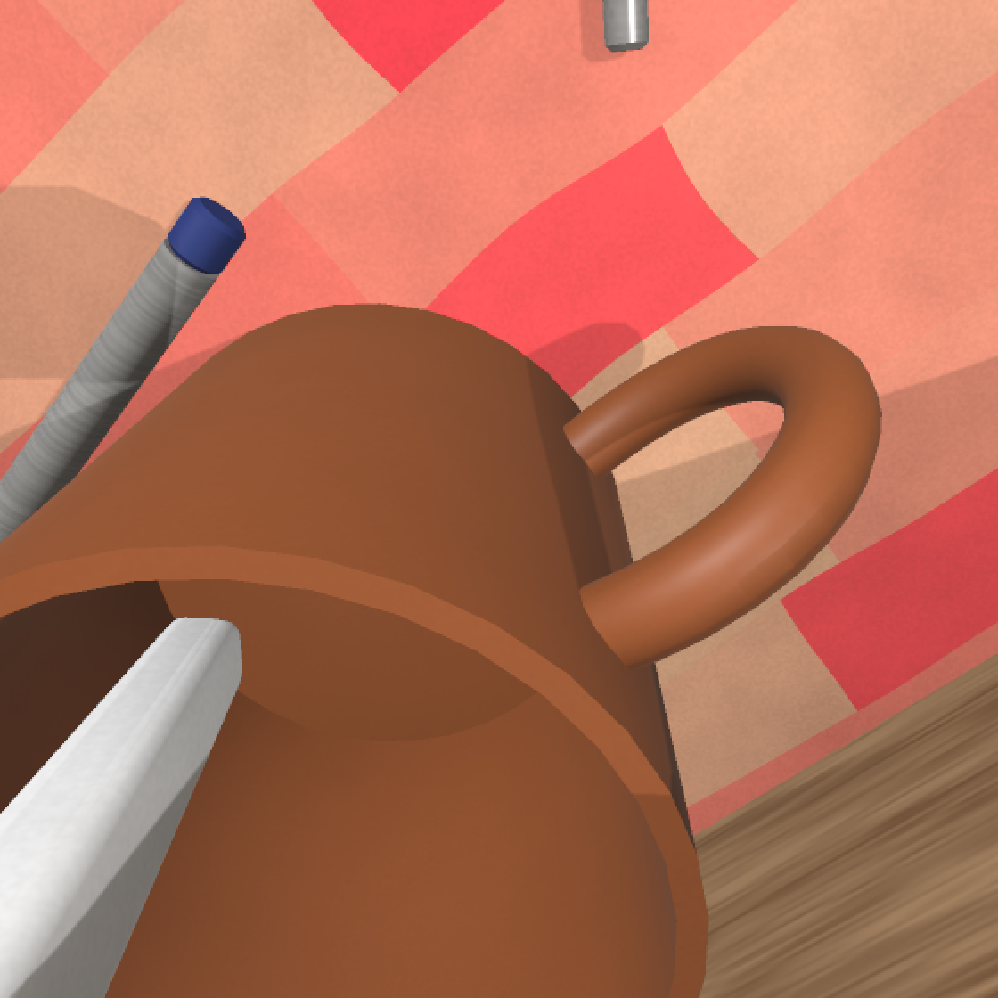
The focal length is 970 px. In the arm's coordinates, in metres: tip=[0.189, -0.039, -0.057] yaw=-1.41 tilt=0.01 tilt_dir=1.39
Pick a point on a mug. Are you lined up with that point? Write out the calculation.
Mug: at (387, 728)
Where the gripper would land: (622, 658)
Gap right in the image: about -0.035 m
Gap up in the image: about -0.061 m
Image right, in the arm's axes = (cos(yaw), sin(yaw)) = (cos(-1.41), sin(-1.41)) = (0.160, -0.987)
Image up, in the arm's axes = (-sin(yaw), cos(yaw)) = (0.987, 0.160)
Move = gap right * image right + gap up * image up = -0.035 * (0.160, -0.987) + (-0.061) * (0.987, 0.160) = (-0.066, 0.025) m
New position = tip + move = (0.189, -0.039) + (-0.066, 0.025) = (0.123, -0.014) m
Distance to move = sqrt((-0.066)^2 + 0.025^2) = 0.071 m
Lined up (within 0.02 m)? 0.071 >= 0.02, so no
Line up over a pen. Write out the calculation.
Pen: at (122, 357)
Where the gripper would land: (622, 658)
Gap right in the image: about -0.076 m
Gap up in the image: about 0.014 m
Image right, in the arm's axes = (cos(yaw), sin(yaw)) = (cos(-1.41), sin(-1.41)) = (0.160, -0.987)
Image up, in the arm's axes = (-sin(yaw), cos(yaw)) = (0.987, 0.160)
Move = gap right * image right + gap up * image up = -0.076 * (0.160, -0.987) + 0.014 * (0.987, 0.160) = (0.002, 0.077) m
New position = tip + move = (0.189, -0.039) + (0.002, 0.077) = (0.191, 0.038) m
Distance to move = sqrt(0.002^2 + 0.077^2) = 0.077 m
Lined up already (within 0.02 m)? 0.077 >= 0.02, so no
